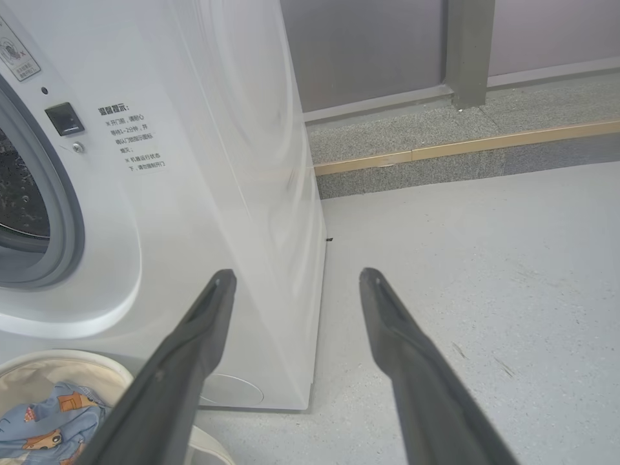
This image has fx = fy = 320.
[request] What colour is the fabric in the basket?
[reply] The fabric is blue with orange patterned patches.
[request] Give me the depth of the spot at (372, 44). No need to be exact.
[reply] 41 inches.
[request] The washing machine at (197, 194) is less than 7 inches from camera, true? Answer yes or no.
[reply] No.
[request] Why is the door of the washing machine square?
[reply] The door isn't square; it is round.
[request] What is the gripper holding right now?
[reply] Nothing, it's empty.
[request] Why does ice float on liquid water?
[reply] Ice floats because water expands as it freezes, making ice less dense than liquid water.
